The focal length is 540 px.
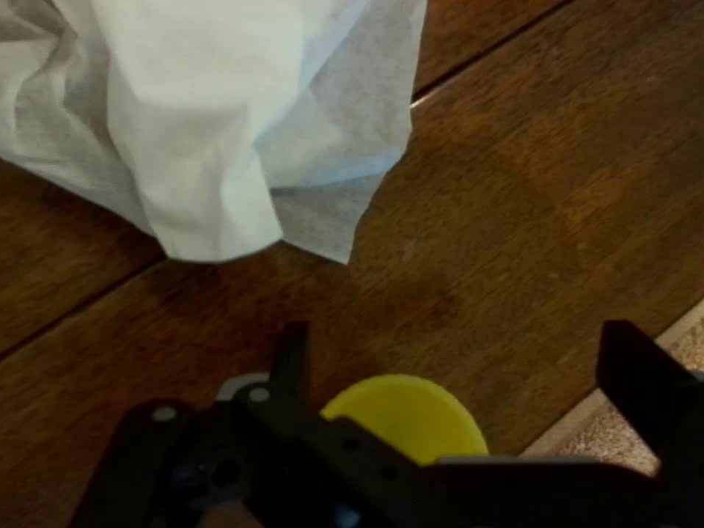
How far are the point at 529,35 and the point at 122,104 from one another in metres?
0.145

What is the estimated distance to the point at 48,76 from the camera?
0.120m

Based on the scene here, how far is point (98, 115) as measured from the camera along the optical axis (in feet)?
0.407

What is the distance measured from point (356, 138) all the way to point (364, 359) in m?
0.074

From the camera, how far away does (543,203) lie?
0.202m

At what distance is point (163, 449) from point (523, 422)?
0.154 m

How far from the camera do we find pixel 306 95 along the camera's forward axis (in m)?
0.146

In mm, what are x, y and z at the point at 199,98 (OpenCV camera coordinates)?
(-31, -33, 109)

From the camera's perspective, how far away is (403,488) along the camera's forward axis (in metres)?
0.081

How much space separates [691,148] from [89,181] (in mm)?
230

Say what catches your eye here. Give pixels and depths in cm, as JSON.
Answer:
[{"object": "brown worktop", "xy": [506, 235], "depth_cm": 19.7}]

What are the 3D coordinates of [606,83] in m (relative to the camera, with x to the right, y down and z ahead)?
(0.098, -0.069, 0.207)

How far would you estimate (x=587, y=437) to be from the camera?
217mm

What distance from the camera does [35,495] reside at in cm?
15.0

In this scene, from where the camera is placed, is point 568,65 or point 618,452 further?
point 618,452

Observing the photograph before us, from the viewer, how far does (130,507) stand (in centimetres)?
8.4

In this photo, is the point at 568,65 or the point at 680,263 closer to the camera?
the point at 568,65

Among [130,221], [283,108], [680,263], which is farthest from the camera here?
[680,263]
